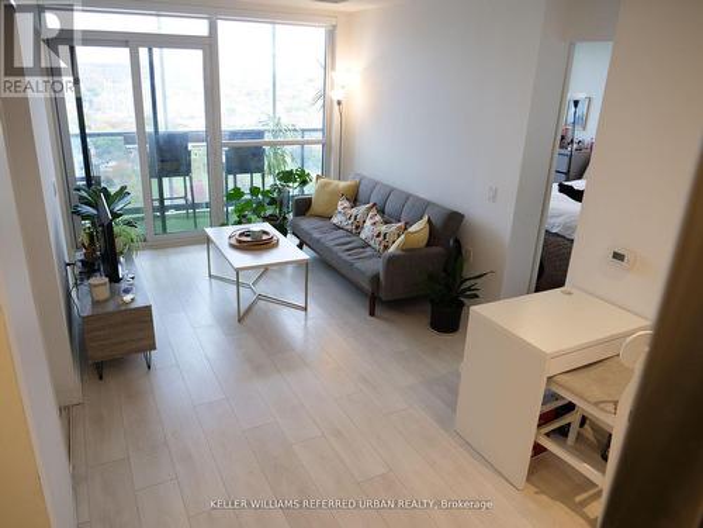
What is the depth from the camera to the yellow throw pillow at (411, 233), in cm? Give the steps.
Opposite edges: (388, 252), (429, 222)
Physical span across the line of sight ≈ 42.2 cm
Span in the image = sqrt((429 - 388)^2 + (252 - 222)^2) = 51 px
Focal length ≈ 510 px
Depth = focal length * physical span / span in the image = 510 * 42.2 / 51 = 422.0 cm
